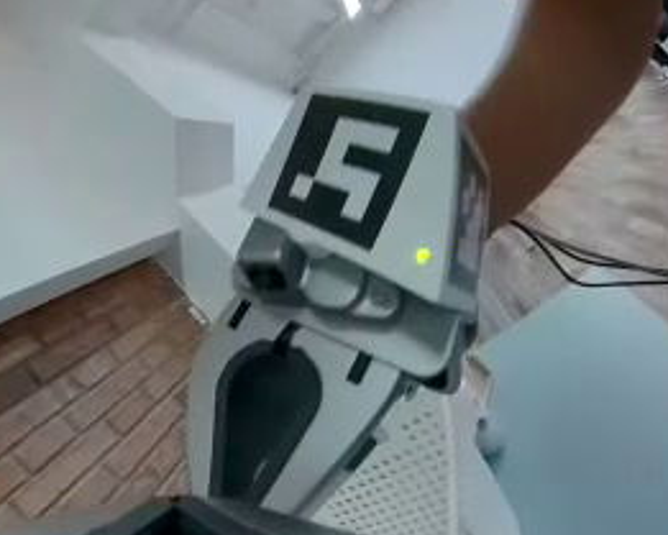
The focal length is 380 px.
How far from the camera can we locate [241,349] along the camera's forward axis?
16.9 cm

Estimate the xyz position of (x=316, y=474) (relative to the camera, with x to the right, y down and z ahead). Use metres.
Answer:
(-0.002, 0.077, 0.137)

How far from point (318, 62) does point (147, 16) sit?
3.70 meters

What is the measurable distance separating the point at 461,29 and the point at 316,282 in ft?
19.66

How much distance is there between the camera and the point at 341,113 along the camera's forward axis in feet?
0.48

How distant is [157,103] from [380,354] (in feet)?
3.02

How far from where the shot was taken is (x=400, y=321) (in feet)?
0.50

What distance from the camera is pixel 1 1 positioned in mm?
885

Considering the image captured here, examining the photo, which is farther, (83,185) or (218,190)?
(218,190)

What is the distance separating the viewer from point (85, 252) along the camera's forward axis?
625 mm

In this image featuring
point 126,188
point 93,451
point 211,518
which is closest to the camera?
point 211,518

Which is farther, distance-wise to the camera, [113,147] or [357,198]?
[113,147]

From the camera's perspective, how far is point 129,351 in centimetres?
70.4

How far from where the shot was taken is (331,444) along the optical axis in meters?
0.14

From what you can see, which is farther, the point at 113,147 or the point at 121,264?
the point at 113,147

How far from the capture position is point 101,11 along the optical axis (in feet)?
3.08

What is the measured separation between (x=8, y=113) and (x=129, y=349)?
677mm

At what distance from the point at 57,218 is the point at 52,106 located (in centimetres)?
50.8

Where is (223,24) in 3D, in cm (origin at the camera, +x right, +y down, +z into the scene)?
(-80.4, -218.6, 313.6)

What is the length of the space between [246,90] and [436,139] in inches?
137.52

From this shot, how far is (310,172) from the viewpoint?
15.0 centimetres

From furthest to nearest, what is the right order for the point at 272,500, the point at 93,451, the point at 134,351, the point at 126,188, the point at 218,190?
the point at 218,190
the point at 126,188
the point at 134,351
the point at 93,451
the point at 272,500

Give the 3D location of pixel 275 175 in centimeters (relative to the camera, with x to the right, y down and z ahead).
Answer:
(-2.2, -3.8, 15.8)
